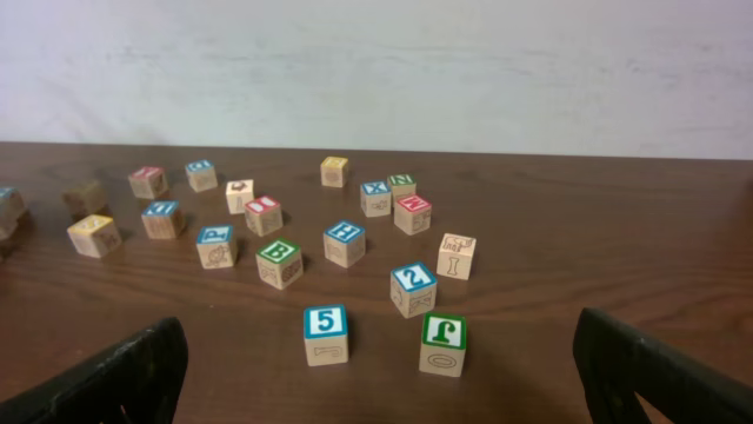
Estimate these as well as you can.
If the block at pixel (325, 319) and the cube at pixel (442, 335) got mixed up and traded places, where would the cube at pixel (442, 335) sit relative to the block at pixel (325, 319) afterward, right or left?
left
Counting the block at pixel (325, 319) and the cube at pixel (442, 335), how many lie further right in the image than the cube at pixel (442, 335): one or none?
none
